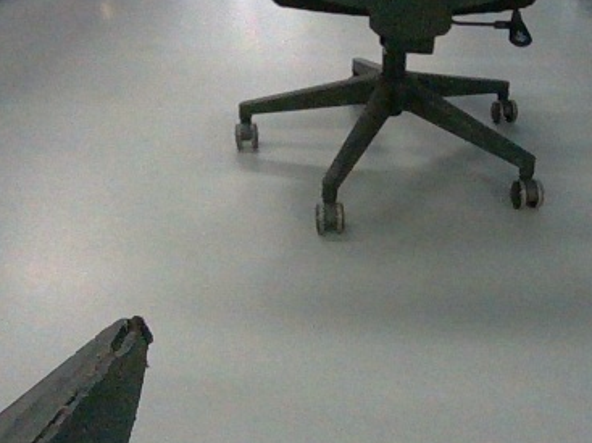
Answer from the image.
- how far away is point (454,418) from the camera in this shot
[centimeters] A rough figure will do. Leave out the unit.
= 81
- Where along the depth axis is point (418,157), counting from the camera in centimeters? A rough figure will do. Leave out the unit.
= 138
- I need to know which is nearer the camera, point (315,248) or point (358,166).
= point (315,248)
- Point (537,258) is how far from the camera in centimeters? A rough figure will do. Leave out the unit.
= 107
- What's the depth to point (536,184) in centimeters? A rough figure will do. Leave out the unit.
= 117
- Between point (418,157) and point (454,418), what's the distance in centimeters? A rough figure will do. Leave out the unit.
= 70
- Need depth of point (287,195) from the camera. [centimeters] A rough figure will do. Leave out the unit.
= 126
